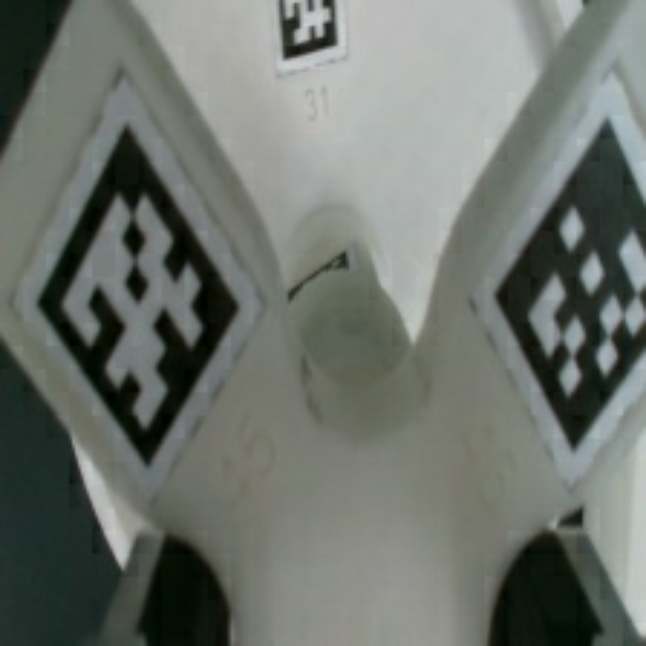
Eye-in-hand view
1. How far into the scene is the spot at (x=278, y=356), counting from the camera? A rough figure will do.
approximately 6 cm
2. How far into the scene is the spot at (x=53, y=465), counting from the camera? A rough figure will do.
approximately 19 cm
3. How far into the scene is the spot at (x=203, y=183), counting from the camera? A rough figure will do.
approximately 6 cm
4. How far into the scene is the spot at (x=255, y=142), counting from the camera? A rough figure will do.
approximately 17 cm
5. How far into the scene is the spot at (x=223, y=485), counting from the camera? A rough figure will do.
approximately 7 cm
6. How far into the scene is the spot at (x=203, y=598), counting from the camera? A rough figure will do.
approximately 7 cm
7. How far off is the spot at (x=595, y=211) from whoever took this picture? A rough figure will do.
approximately 6 cm
